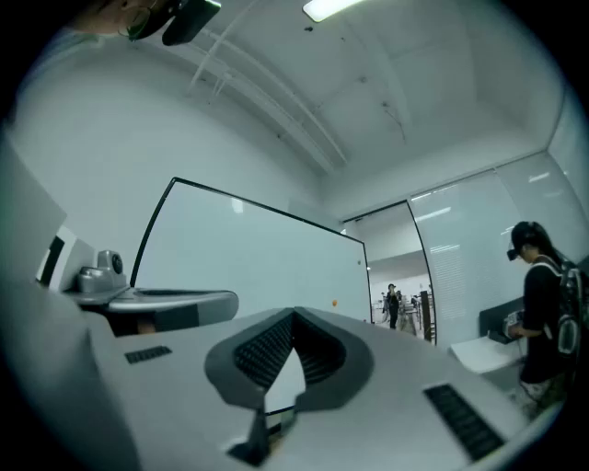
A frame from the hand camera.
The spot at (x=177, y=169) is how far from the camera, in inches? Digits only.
29
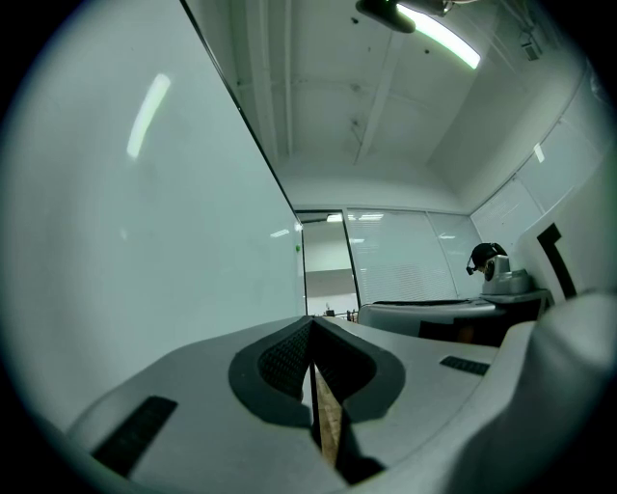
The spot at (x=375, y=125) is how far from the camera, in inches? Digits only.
64
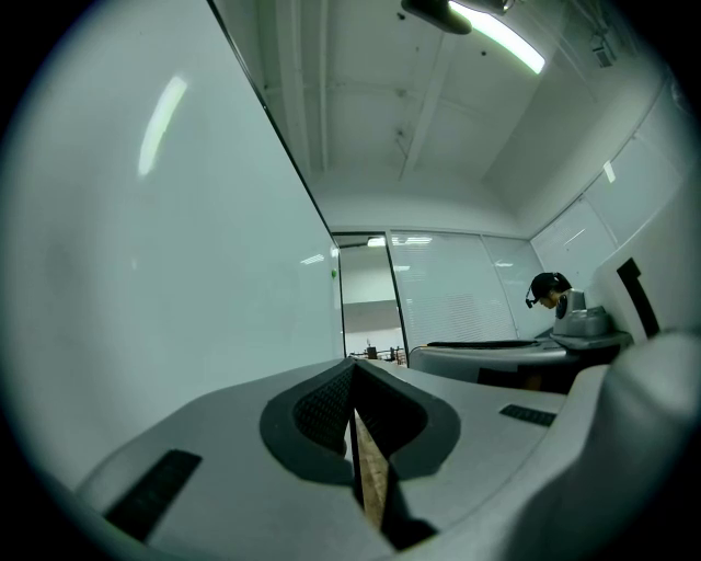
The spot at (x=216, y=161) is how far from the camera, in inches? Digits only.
5
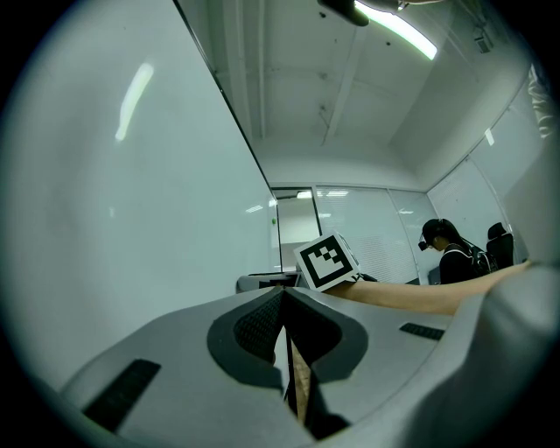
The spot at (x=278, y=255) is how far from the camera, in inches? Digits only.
23
